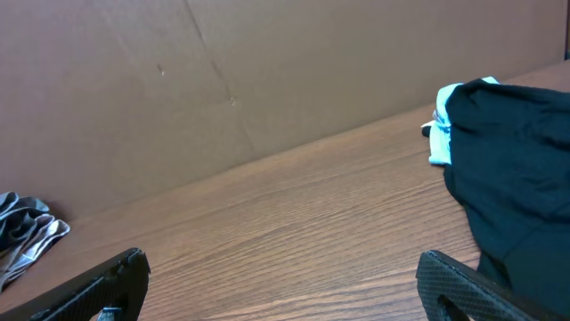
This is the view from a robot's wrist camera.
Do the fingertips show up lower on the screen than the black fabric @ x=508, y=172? yes
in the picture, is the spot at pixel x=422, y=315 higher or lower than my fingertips lower
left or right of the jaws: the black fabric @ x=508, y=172 right
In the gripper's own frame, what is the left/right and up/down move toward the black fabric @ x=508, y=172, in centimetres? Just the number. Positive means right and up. 24.4, -7.1
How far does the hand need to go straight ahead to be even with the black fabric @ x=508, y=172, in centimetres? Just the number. 20.7
